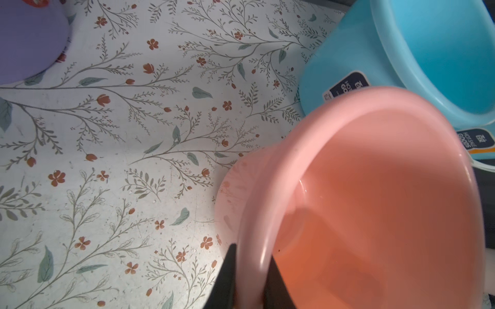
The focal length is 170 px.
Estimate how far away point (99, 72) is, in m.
0.240
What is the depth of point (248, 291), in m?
0.063
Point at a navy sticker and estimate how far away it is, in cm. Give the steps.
Position in the image: (354, 80)
Edge pixels: (326, 91), (365, 76)
Span in pixels = √((365 − 326)² + (91 − 76)²) = 42 px
Real span ≈ 5.4 cm
Distance = focal length × real span / span in pixels = 170 × 5.4 / 42 = 21.9 cm
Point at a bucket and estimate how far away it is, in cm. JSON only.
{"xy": [382, 36], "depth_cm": 16.0}
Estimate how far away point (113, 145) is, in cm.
23.2
